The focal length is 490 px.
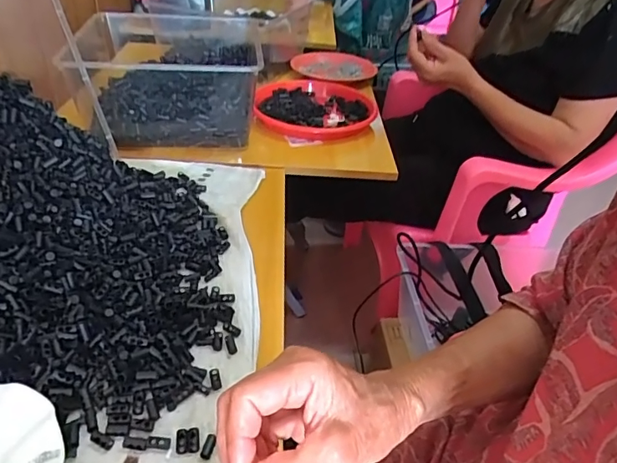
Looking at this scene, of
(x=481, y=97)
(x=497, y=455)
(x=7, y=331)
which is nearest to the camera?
(x=497, y=455)

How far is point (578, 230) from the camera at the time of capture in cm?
41.0

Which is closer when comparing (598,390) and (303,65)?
(598,390)

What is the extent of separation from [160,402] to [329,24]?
174.8 cm

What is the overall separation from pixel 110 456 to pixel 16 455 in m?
0.068

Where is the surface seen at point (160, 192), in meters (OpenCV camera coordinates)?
(-0.197, -0.052, 0.658)

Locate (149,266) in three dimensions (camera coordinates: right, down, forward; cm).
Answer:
(-17.4, 3.8, 54.1)

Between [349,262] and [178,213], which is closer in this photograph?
[178,213]

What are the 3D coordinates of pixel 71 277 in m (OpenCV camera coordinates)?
(-0.244, 0.048, 0.509)

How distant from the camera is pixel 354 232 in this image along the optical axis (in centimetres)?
136.9

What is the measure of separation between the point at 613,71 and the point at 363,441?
785mm

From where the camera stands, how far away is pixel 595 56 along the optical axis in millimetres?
805

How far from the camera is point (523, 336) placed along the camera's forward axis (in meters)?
0.390

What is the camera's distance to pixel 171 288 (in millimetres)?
531

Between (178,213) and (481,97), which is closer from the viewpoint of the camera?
(178,213)

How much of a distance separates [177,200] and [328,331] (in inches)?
24.20

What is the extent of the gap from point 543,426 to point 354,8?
65.72 inches

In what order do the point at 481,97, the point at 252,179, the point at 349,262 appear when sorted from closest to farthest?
the point at 252,179, the point at 481,97, the point at 349,262

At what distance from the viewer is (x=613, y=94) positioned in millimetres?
807

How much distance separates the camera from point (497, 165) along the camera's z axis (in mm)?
826

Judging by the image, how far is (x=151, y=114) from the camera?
76.8 cm

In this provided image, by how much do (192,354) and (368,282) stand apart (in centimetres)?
79.5

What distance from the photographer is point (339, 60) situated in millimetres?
1236
